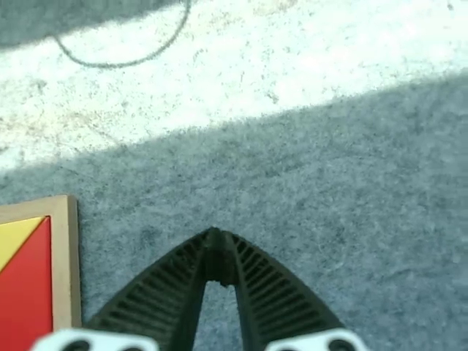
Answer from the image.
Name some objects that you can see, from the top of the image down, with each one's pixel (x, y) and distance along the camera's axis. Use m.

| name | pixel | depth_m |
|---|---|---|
| yellow triangle block | [13, 235] | 0.169 |
| wooden tangram puzzle tray | [39, 288] | 0.162 |
| red triangle block | [26, 311] | 0.159 |

